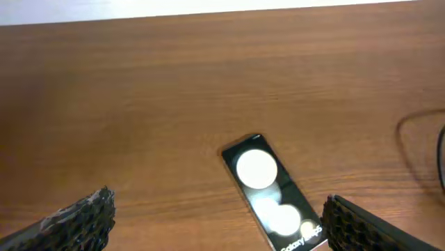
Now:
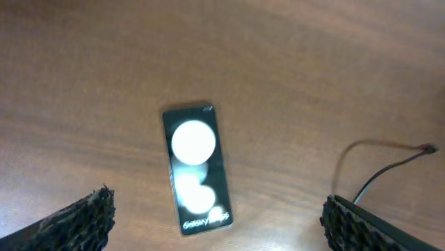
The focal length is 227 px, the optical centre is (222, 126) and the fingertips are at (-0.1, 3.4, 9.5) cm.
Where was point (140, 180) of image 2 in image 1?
[222, 220]
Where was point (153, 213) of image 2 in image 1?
[246, 249]
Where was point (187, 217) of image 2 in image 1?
[281, 243]
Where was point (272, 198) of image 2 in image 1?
[353, 197]
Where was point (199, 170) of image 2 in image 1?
[272, 191]
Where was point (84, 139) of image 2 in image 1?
[161, 198]
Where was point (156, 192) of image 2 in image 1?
[240, 227]
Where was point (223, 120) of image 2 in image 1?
[273, 142]
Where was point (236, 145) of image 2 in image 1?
[294, 159]
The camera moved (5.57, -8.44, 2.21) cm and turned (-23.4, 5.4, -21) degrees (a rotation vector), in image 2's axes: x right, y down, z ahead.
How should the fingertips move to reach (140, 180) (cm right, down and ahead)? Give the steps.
In image 1: (222, 220)
Lens distortion: small
With the camera's turn undone = (222, 220) rotated by (23.4, -5.4, 21) degrees = (186, 115)
Parallax in y = 115 - 180 = -65 px
Pixels from centre = 115 - 126 = -11 px
Depth = (focal length * move down - pixels from centre * move ahead) / parallax = (227 * (-8.44) - (-11) * 2.21) / (-65) = (-1915.88 - (-24.31)) / (-65) = -1891.57 / (-65) = 29.1 cm
Right of the camera = (x - centre x) * depth / focal length = (140 - 222) * 29.1 / 227 = -10.5 cm
Down from the camera = (y - centre y) * depth / focal length = (180 - 126) * 29.1 / 227 = 6.9 cm
Offset = (right, down, depth) - fingertips = (-10.5, 6.9, 29.1) - (-0.1, 3.4, 9.5) = (-10.4, 3.5, 19.6) cm
Between the fingers? no
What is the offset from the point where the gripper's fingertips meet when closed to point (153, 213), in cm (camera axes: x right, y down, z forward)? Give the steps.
In image 1: (246, 249)
Lens distortion: small
With the camera's turn undone = (246, 249) rotated by (23.4, -5.4, 21) degrees = (199, 145)
Parallax in y = 145 - 213 = -68 px
Pixels from centre = 145 - 126 = 19 px
Depth = (focal length * move down - pixels from centre * move ahead) / parallax = (227 * (-8.44) - 19 * 2.21) / (-68) = (-1915.88 - 41.99) / (-68) = -1957.87 / (-68) = 28.8 cm
Right of the camera ~ -8.9 cm
Down from the camera ~ 11.2 cm
Offset = (right, down, depth) - fingertips = (-8.9, 11.2, 28.8) - (-0.1, 3.4, 9.5) = (-8.8, 7.8, 19.3) cm
Between the fingers? no
